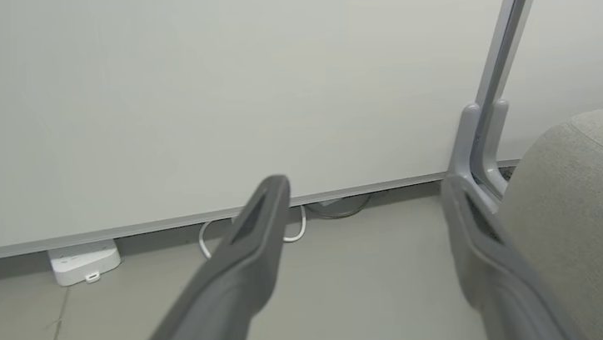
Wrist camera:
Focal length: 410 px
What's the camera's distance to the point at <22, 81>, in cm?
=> 54.8cm
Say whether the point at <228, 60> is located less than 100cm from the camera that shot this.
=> yes
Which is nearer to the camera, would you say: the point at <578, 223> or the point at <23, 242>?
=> the point at <578, 223>
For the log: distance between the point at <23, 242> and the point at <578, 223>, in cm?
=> 78.0cm
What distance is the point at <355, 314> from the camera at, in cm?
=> 64.8cm
